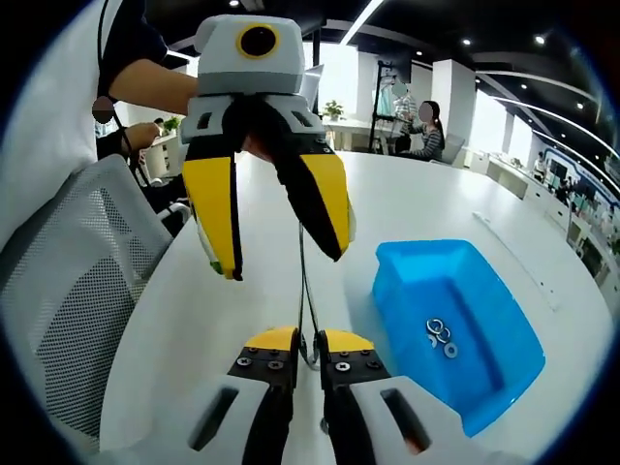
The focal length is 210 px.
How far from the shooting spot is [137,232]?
200 millimetres

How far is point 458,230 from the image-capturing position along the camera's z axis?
294 mm

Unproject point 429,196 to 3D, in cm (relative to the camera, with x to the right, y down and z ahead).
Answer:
(27.2, -9.3, 40.7)

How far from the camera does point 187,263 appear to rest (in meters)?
0.211

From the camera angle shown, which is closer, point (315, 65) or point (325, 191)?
point (325, 191)

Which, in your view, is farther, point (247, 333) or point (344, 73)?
point (344, 73)

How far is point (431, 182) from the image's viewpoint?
492 mm

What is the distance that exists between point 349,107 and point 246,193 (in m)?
4.173

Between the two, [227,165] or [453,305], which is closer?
[227,165]

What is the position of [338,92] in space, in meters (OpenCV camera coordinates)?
(0.557, -2.906, 3.363)

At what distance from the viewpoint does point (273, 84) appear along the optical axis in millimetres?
115

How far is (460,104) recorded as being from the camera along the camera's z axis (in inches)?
100.33

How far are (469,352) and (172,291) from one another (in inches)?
11.77

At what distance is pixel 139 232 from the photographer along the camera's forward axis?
203mm

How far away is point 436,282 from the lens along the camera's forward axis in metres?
0.193

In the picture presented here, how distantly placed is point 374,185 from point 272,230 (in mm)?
267

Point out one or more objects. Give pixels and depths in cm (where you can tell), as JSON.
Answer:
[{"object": "container", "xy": [417, 292], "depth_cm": 18.6}, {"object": "tweezers", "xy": [302, 281]}]

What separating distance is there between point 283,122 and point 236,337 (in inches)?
6.33
